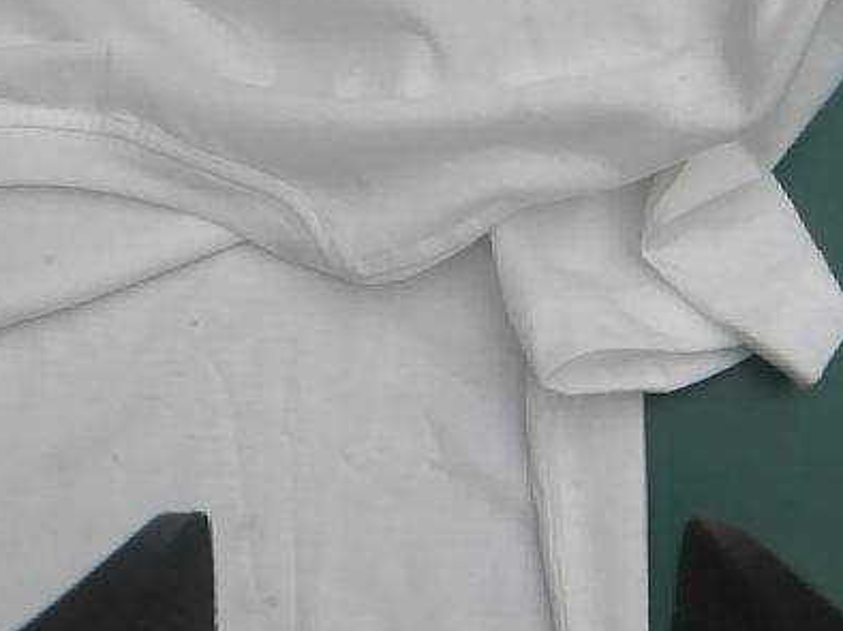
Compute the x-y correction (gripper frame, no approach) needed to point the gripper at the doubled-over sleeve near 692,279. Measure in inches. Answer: right: 3.0 in, then down: 1.2 in
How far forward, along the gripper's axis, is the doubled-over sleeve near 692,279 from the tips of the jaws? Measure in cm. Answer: 20.0 cm
